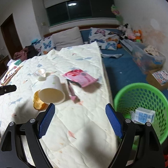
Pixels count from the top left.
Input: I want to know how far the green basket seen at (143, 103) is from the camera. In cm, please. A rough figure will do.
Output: Looks like 31 cm.
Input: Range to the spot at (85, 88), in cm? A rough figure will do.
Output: 26 cm.
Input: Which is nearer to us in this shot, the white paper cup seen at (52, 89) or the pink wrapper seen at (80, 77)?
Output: It's the white paper cup.
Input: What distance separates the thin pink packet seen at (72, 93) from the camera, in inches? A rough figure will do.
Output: Somewhere near 10 in.
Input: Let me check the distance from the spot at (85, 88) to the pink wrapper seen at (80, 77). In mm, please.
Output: That's roughly 43 mm.
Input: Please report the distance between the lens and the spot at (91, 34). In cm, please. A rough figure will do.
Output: 132 cm or so.
